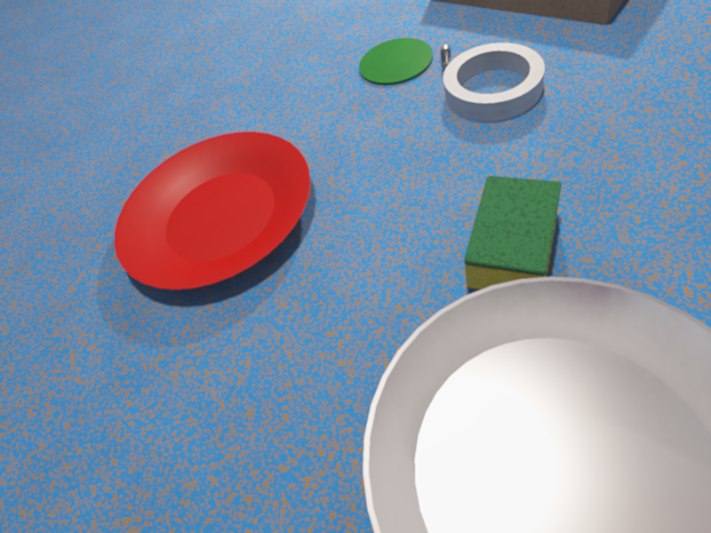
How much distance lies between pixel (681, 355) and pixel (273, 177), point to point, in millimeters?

Approximately 398 mm.

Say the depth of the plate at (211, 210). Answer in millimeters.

Approximately 533 mm.

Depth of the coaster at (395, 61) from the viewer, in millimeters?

Approximately 615 mm.

